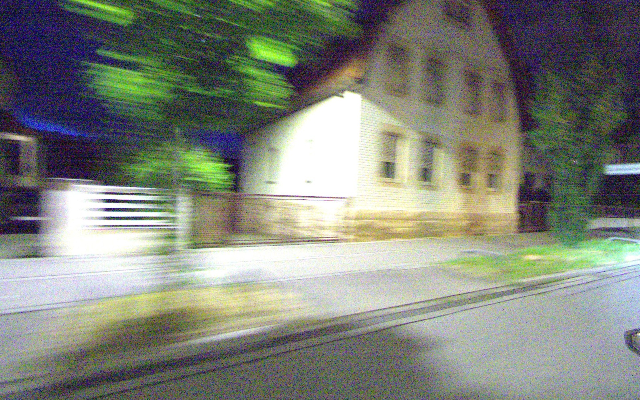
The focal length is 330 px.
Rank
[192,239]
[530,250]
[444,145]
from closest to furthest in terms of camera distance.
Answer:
1. [192,239]
2. [530,250]
3. [444,145]

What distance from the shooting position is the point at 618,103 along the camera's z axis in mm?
8083

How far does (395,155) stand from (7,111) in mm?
17674

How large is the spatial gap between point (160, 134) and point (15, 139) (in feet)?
59.1

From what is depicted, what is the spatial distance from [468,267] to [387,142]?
5.44m

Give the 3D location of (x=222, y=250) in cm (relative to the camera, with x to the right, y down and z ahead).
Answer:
(-235, 108, 772)

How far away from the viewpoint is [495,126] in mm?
13971

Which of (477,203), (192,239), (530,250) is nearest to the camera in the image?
(192,239)

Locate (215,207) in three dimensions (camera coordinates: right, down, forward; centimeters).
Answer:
(-267, 13, 822)

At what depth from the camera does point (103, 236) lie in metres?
6.97

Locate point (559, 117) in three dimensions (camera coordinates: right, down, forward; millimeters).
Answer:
(6144, -2112, 8514)

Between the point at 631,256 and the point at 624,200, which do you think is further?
the point at 624,200

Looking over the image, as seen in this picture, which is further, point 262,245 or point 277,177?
point 277,177

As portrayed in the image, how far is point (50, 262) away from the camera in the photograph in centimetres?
600

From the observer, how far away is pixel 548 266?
281 inches

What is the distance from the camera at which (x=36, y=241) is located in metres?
8.41

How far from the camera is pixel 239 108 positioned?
4004 millimetres

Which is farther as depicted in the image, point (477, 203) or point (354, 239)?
point (477, 203)

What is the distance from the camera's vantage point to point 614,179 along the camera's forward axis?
20.4 meters

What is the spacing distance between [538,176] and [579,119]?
17031mm

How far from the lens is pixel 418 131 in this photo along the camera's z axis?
458 inches

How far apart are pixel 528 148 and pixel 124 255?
24512 millimetres

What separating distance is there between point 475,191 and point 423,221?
332cm
